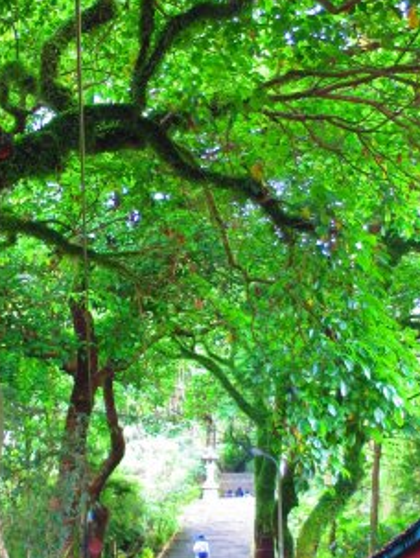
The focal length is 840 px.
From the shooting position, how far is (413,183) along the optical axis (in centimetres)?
948

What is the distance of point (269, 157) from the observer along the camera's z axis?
959 centimetres

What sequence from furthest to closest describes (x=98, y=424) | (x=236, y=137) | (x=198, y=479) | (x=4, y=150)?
1. (x=198, y=479)
2. (x=98, y=424)
3. (x=236, y=137)
4. (x=4, y=150)

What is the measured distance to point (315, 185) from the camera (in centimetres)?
930

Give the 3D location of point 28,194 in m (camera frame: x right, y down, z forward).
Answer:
(-2.81, -1.31, 12.89)

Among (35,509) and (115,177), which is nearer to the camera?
(115,177)

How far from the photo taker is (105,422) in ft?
68.5

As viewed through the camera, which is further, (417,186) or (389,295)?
(389,295)

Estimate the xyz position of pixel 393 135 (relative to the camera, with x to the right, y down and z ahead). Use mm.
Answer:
(2224, -1746, 10459)

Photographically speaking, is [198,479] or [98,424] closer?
[98,424]

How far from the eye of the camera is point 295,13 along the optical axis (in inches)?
320

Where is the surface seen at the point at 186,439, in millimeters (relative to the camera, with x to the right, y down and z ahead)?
(-1095, 7567, 39382)

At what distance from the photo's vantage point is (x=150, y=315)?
48.5 feet

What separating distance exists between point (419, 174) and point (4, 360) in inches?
305

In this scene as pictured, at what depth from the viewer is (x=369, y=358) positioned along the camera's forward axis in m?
10.1

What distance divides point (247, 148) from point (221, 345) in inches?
385

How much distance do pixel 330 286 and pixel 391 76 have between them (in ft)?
7.57

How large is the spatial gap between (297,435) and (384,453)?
1561 cm

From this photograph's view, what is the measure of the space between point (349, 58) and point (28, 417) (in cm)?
827

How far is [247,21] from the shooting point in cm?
766

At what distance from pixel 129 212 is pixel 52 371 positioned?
4.98 meters

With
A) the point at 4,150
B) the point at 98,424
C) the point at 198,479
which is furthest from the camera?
the point at 198,479

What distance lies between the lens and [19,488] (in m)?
13.9
